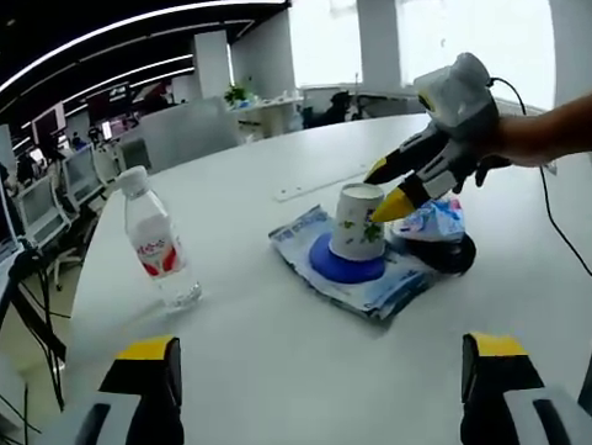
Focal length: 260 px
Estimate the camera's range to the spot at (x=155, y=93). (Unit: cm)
507.1

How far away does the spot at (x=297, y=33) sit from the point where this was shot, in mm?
3619

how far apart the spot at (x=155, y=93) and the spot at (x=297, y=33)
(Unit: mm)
3692

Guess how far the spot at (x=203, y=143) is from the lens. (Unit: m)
1.173

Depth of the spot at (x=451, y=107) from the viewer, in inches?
7.6

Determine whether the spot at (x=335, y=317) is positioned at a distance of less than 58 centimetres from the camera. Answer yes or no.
Yes.

